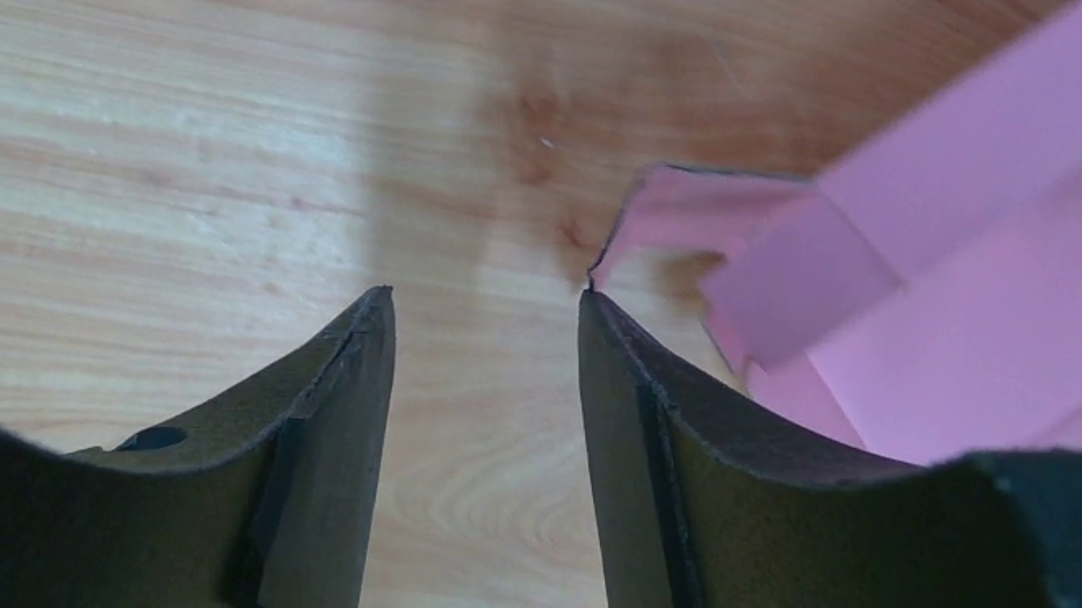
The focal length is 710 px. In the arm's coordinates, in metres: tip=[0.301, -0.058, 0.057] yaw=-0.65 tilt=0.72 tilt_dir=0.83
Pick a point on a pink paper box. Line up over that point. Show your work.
Pink paper box: pixel (938, 293)
Where the gripper would land: (471, 253)
Offset right in the picture ~ 0.144 m
Offset up in the picture ~ -0.014 m
Picture right, in the arm's axes = (cos(yaw), sin(yaw)) = (cos(-0.65), sin(-0.65)) = (0.796, -0.605)
Picture up, in the arm's axes = (-sin(yaw), cos(yaw)) = (0.605, 0.796)
Move = offset right * picture right + offset up * picture up = 0.144 * (0.796, -0.605) + (-0.014) * (0.605, 0.796) = (0.106, -0.098) m
Goal = tip + move = (0.301, -0.058) + (0.106, -0.098) = (0.407, -0.156) m
Distance to move = sqrt(0.106**2 + (-0.098)**2) = 0.144 m
Lined up before moving (within 0.02 m)? 0.144 >= 0.02, so no
